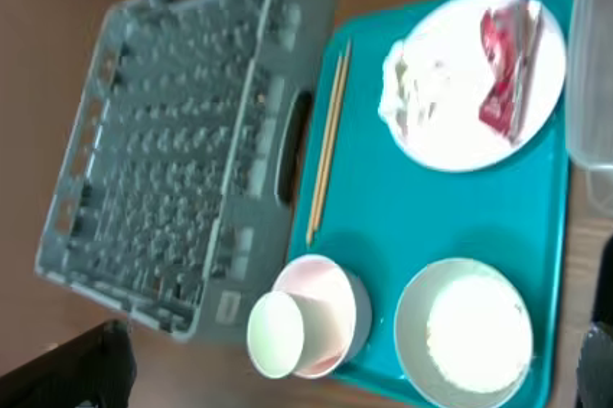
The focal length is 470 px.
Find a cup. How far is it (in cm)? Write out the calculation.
Position in the image: (274, 333)
Edges: (248, 345), (333, 313)
Size in pixels = sqrt((333 - 248)^2 + (345 - 313)^2) = 91 px
True size: about 8.8 cm
Depth = focal length * true size / size in pixels = 470 * 8.8 / 91 = 45.5 cm
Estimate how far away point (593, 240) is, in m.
0.38
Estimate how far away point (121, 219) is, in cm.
79.9
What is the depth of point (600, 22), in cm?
32.9
